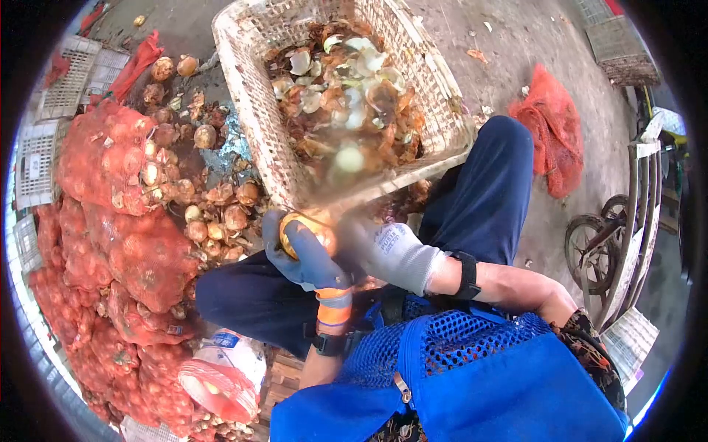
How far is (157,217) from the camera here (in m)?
0.552

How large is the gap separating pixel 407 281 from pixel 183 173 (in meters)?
0.774

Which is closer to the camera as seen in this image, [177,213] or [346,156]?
[346,156]

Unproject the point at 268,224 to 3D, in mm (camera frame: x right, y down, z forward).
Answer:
(-110, -2, 292)

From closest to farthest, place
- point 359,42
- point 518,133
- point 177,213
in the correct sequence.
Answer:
point 518,133
point 359,42
point 177,213

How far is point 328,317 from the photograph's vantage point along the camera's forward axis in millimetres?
301

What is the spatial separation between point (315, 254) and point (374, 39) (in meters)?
0.518

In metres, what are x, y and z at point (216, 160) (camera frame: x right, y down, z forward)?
(-0.425, -0.205, 0.609)

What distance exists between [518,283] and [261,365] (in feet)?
2.650

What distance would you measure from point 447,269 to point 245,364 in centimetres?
69.6

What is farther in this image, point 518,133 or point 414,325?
point 518,133

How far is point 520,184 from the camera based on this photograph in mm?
258

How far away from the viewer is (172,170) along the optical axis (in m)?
0.557

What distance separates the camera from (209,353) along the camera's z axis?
21.22 inches

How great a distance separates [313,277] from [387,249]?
0.097 m

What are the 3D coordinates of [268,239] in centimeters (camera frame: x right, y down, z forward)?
(-11.0, 1.8, 28.9)

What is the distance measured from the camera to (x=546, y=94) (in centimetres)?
47.7

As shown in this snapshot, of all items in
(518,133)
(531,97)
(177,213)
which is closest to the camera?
(518,133)

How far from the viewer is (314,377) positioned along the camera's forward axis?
0.930ft

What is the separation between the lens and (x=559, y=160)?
51.1 cm

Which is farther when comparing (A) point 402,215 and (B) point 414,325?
(A) point 402,215

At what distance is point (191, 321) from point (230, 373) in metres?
0.408

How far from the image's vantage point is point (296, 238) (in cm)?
25.5
